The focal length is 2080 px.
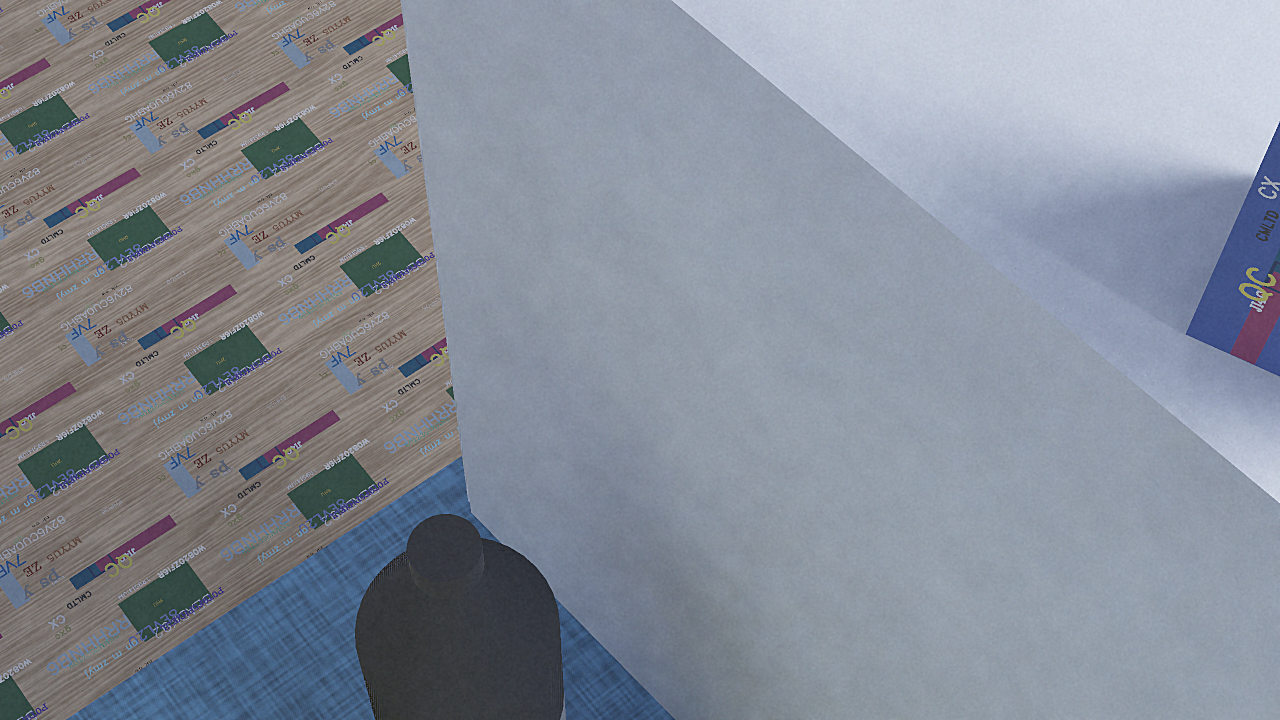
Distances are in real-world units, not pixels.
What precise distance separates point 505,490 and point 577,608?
0.082 m

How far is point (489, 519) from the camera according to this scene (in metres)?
1.160

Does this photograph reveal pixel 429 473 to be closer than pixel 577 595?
No

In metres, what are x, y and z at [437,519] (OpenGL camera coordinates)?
(-0.081, -0.064, -0.831)

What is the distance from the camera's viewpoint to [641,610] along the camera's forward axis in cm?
104.5

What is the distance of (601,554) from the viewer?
1.040 metres

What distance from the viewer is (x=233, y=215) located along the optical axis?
7.179 feet

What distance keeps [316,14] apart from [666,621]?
1455 mm

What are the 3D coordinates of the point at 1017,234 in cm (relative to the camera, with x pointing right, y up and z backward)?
(10.9, 3.6, -59.8)

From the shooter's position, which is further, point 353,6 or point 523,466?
point 353,6

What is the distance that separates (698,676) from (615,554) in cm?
7.7

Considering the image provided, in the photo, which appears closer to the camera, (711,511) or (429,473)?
(711,511)

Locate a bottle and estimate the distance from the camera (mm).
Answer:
(460, 631), 844 mm

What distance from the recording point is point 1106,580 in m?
0.653

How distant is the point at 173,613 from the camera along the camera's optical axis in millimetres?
1952

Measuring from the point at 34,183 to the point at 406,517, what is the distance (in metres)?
1.182

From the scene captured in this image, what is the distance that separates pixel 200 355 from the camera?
2.099 m

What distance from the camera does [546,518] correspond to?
1075mm
